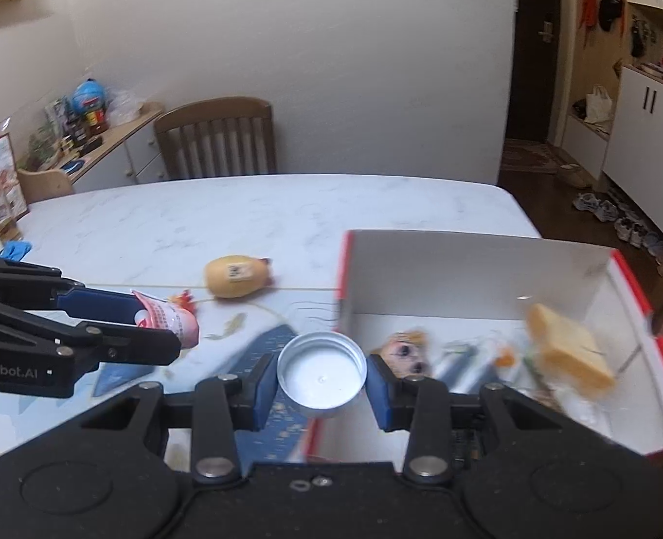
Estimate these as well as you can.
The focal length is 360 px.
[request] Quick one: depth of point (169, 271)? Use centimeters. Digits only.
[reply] 44.8
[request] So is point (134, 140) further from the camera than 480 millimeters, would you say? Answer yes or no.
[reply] yes
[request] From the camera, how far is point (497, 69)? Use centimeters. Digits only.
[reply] 101.2
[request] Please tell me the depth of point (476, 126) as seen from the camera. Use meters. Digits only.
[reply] 1.157
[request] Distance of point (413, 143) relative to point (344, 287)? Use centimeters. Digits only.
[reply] 109.2
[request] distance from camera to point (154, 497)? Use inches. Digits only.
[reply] 1.7
